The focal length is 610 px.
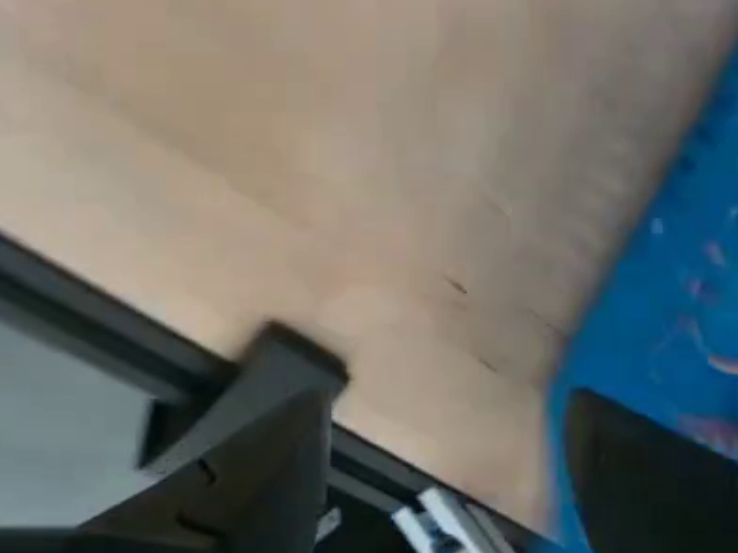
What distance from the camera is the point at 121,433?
16.2 cm

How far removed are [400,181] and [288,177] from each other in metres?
0.02

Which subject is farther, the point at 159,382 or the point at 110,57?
the point at 159,382

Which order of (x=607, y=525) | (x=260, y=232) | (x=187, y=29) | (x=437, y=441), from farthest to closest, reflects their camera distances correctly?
(x=437, y=441) → (x=260, y=232) → (x=187, y=29) → (x=607, y=525)

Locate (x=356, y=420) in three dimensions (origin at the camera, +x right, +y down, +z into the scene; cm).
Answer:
(-0.3, 4.0, 16.9)

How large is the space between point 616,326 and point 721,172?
0.05 m

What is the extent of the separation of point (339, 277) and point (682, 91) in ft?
0.28

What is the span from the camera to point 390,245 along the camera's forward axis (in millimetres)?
141

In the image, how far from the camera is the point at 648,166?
137mm

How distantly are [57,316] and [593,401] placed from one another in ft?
0.38

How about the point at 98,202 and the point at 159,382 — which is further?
the point at 159,382

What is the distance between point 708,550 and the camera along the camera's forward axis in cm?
6.2

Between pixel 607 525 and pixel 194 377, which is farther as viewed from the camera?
pixel 194 377

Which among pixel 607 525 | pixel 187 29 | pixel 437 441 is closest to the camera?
pixel 607 525

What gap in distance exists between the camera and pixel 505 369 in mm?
166

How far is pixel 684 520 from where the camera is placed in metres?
0.07

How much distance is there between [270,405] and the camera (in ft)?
0.51

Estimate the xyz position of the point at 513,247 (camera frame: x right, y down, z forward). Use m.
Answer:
(0.035, -0.007, 0.145)

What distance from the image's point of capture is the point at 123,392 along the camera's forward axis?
0.508 feet

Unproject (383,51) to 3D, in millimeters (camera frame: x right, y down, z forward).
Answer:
(3, -42, 117)

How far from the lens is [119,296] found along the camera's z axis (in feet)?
0.46

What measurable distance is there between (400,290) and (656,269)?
0.07 m
